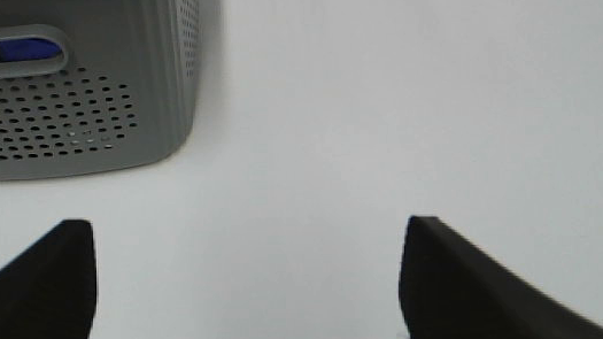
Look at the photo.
Need to move the gripper toward the grey perforated basket near (55, 113) — which way sideways should it go?
Answer: left
Does a forward move of 50 cm leave the gripper's fingertips short of the grey perforated basket near (55, 113)?
Answer: No
